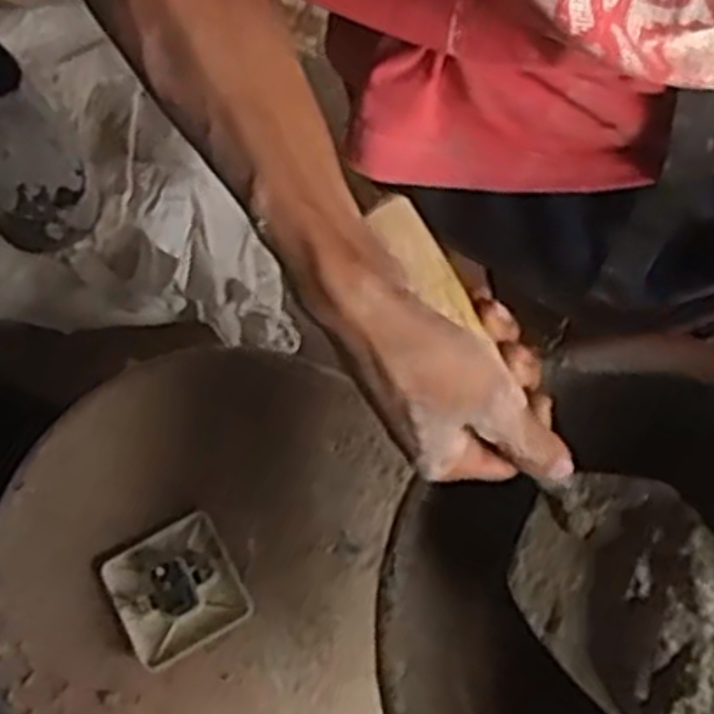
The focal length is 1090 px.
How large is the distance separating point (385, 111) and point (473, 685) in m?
0.296

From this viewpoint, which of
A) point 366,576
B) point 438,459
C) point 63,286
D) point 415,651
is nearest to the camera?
point 438,459

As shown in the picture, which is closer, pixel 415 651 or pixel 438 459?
pixel 438 459

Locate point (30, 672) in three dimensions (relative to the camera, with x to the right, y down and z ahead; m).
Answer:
(-0.217, 0.208, 0.777)

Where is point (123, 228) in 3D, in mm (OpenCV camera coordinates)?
(-217, -123, 1033)

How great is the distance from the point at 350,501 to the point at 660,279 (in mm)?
311

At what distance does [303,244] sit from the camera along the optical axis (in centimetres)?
43.3

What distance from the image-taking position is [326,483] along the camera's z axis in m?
0.807

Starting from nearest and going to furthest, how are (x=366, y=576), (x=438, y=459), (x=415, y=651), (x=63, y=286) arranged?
(x=438, y=459), (x=415, y=651), (x=366, y=576), (x=63, y=286)

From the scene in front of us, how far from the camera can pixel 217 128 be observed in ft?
1.405

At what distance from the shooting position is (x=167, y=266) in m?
0.993

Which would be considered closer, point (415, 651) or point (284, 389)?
point (415, 651)

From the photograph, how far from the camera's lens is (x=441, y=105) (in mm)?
483

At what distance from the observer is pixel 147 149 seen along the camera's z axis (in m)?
1.079

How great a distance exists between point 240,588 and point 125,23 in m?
0.452

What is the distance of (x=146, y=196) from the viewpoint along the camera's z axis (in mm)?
1049

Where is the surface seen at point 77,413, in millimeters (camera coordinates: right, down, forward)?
(-201, 39, 820)

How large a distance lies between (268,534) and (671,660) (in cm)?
38.0

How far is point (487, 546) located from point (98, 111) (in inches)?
28.06

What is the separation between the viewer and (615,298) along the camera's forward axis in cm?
62.3

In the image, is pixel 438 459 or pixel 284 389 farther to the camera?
pixel 284 389

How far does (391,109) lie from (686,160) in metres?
0.133

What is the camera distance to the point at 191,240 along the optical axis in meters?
1.077
